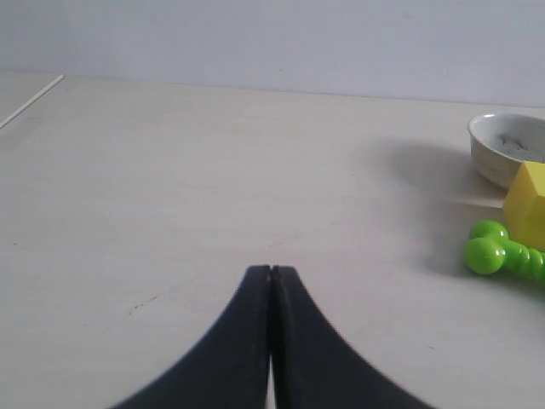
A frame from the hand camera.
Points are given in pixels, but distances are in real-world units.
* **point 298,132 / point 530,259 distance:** 31 centimetres
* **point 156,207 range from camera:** 42 centimetres
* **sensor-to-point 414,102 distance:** 66 centimetres
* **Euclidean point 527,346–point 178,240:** 29 centimetres
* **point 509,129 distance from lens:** 50 centimetres
